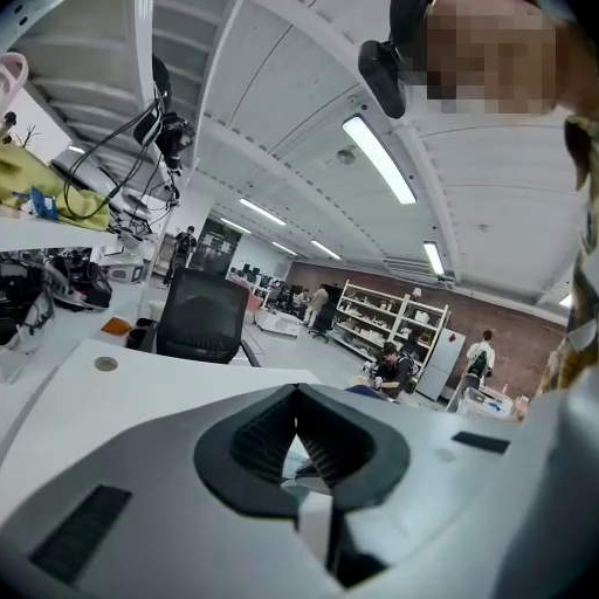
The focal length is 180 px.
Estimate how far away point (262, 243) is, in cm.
504.3
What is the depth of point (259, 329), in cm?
373.6
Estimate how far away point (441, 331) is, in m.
3.091
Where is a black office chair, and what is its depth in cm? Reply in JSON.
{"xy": [200, 316], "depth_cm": 95.7}
